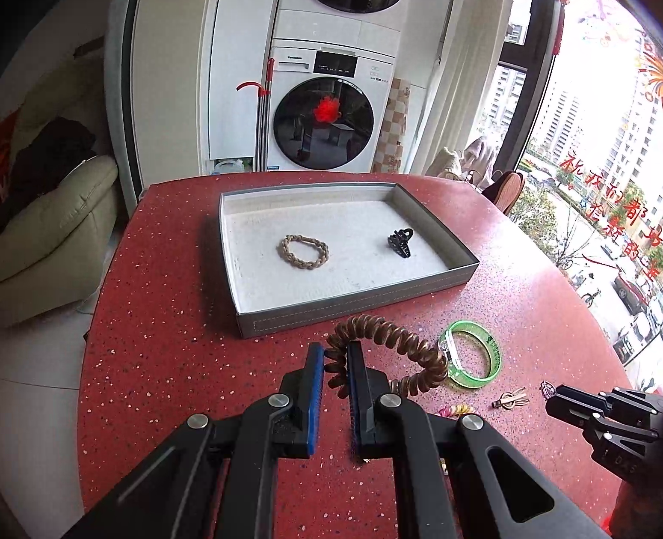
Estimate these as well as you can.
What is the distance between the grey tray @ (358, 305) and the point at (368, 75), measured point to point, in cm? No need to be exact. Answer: 123 cm
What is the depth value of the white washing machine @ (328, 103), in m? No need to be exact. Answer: 1.07 m
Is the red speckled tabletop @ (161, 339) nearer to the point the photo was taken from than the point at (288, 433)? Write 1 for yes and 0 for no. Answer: 0
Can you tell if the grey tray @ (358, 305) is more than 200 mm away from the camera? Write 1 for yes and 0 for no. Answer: 1
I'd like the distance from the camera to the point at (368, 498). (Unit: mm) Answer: 135 mm
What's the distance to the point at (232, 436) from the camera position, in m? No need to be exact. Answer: 0.06 m
